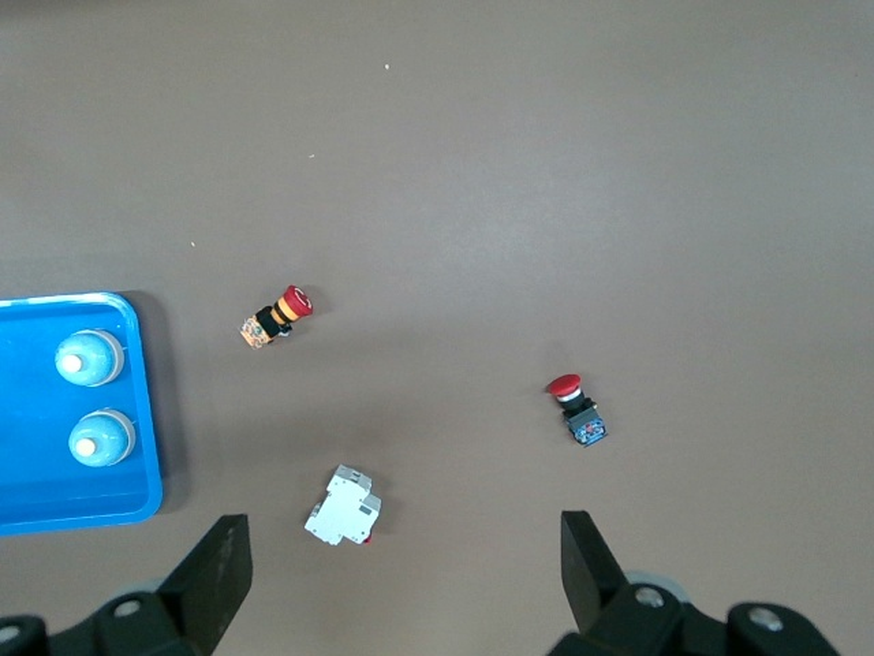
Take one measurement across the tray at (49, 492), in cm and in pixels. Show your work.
True span ≈ 26.2 cm
Edge pixels: (62, 295), (82, 526)
Span in the image = sqrt((82 - 62)^2 + (526 - 295)^2) = 232 px
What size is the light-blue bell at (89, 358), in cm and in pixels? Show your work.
True span ≈ 6.1 cm
Edge pixels: (89, 330), (89, 386)
Span in the image = 386 - 330 = 56 px
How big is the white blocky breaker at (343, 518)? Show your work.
True span ≈ 8.4 cm
Edge pixels: (329, 543), (368, 476)
Span in the image = sqrt((368 - 329)^2 + (543 - 476)^2) = 78 px
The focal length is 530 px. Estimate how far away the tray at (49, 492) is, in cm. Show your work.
Distance = focal length * true span / span in the image = 530 * 26.2 / 232 = 59.9 cm
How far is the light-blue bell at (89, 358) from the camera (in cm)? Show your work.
Distance = focal length * true span / span in the image = 530 * 6.1 / 56 = 57.7 cm
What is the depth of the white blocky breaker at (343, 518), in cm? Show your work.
Distance = focal length * true span / span in the image = 530 * 8.4 / 78 = 57.1 cm
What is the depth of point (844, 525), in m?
0.646
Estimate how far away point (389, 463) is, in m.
0.627
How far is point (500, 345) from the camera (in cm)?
61.5
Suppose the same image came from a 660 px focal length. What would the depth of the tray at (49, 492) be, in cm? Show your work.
Distance = focal length * true span / span in the image = 660 * 26.2 / 232 = 74.5 cm
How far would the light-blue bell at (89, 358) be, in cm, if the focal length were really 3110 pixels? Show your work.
Distance = focal length * true span / span in the image = 3110 * 6.1 / 56 = 338.8 cm
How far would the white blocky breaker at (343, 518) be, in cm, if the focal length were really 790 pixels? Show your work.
Distance = focal length * true span / span in the image = 790 * 8.4 / 78 = 85.1 cm
